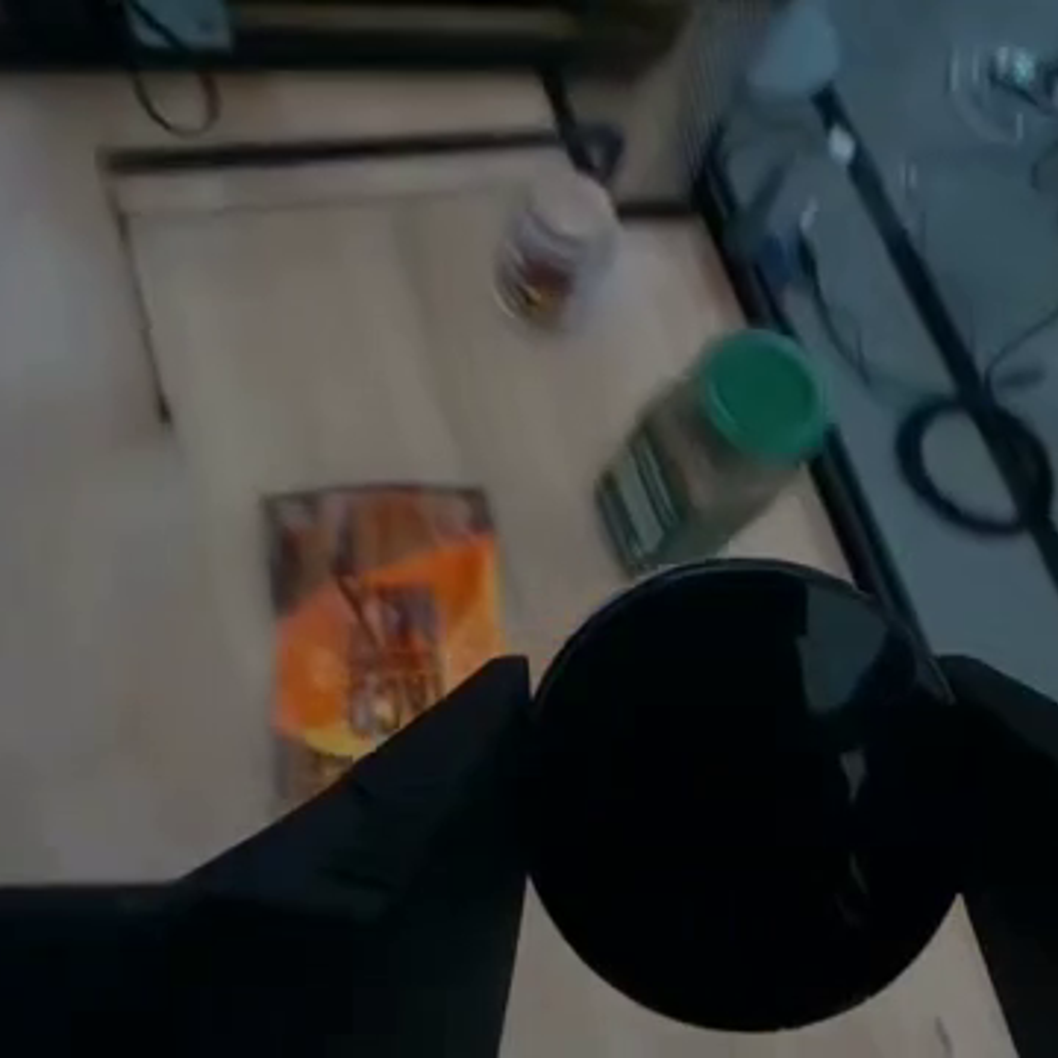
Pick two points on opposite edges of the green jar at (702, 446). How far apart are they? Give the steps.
Actual size ≈ 4.9 cm
Edge pixels: (655, 399), (763, 507)
Apparent size = √((763 − 655)² + (507 − 399)²) = 153 px
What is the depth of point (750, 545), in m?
0.558
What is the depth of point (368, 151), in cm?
57.7
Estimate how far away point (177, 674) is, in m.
0.436
